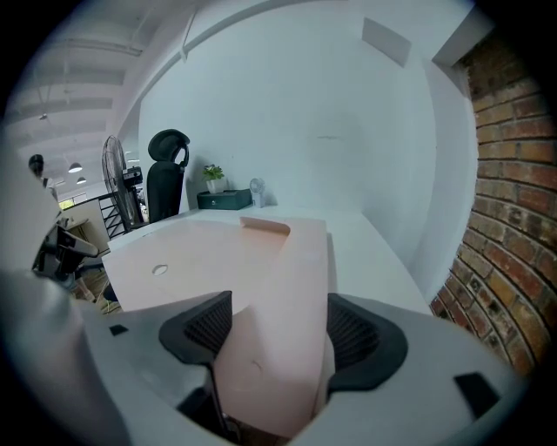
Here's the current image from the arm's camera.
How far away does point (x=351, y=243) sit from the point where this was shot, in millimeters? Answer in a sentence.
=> Seen from the camera, point (x=351, y=243) lies at a depth of 276 millimetres.
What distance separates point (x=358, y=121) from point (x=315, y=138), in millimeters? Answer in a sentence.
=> The real-world distance between point (x=358, y=121) and point (x=315, y=138) is approximately 187 millimetres.
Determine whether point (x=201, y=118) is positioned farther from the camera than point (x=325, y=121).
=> Yes.
